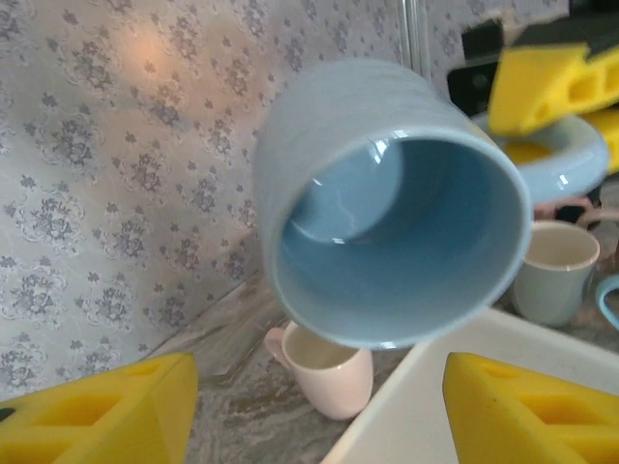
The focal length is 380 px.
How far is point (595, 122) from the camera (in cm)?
17.0
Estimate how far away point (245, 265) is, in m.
0.622
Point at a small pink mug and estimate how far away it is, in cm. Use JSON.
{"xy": [324, 372], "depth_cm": 32.3}
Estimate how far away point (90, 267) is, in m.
0.454
